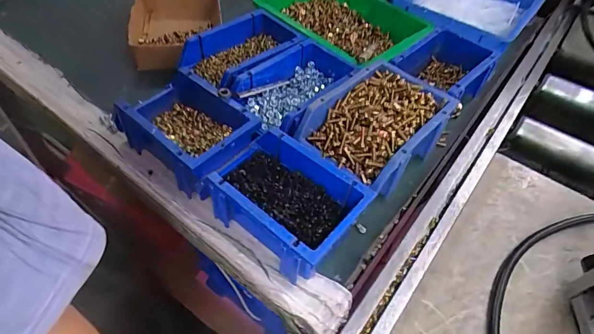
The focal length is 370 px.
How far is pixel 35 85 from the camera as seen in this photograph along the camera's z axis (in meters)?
0.529

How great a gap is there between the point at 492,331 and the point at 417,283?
0.271 feet

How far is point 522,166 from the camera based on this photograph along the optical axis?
513mm

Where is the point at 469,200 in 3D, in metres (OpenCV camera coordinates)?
(0.224, 0.043, 0.476)

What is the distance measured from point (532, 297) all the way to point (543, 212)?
118 millimetres

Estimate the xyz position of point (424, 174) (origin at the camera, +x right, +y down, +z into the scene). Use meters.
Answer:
(0.164, 0.010, 0.470)

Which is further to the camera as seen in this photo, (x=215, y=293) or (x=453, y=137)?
(x=215, y=293)

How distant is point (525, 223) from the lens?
450 mm

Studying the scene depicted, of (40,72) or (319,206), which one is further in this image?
(40,72)

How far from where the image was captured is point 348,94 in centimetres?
45.3

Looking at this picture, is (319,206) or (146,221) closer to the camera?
(319,206)

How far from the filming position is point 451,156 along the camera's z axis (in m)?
0.504

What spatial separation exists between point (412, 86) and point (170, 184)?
317 mm

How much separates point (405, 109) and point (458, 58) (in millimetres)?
216

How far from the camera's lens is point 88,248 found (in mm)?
288

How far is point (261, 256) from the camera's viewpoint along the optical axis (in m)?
0.385

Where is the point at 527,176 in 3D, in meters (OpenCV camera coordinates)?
(0.316, 0.013, 0.504)

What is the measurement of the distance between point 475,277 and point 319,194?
0.198m

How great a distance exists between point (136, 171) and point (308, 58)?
0.914 feet

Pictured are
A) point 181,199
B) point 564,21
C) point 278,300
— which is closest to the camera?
point 278,300

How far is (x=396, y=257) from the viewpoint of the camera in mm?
414

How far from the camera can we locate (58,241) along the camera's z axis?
0.257 metres

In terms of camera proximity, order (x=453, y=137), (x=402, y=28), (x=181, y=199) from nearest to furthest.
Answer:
(x=181, y=199)
(x=453, y=137)
(x=402, y=28)
